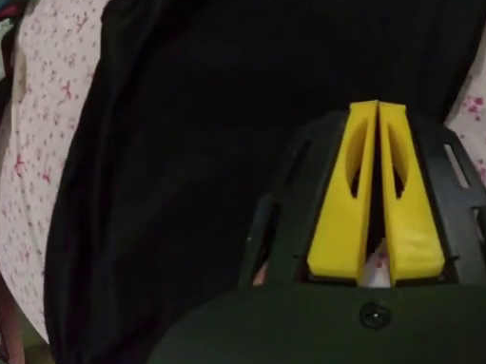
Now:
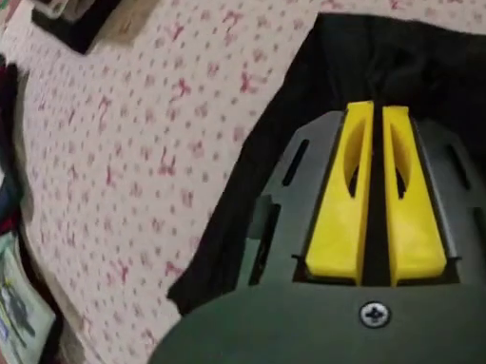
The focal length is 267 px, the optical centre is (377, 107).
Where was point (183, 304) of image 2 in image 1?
[110, 20]
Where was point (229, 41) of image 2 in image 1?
out of view
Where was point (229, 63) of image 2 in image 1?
out of view
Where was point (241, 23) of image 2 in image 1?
out of view
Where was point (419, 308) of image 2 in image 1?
on the gripper
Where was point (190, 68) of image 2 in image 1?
out of view
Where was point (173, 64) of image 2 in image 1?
out of view
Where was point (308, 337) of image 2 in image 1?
on the gripper
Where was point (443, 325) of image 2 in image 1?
on the gripper
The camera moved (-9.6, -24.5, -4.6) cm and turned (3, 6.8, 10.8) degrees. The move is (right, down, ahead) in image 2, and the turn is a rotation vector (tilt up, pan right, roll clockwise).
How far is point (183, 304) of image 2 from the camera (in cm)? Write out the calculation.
Same point in image 1: (110, 20)
Lens distortion: too large to triangulate
Depth by eye ≈ 19.9 cm
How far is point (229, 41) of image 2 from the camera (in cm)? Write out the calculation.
Same point in image 1: out of view, so can't triangulate
Depth by eye ≈ 34.0 cm
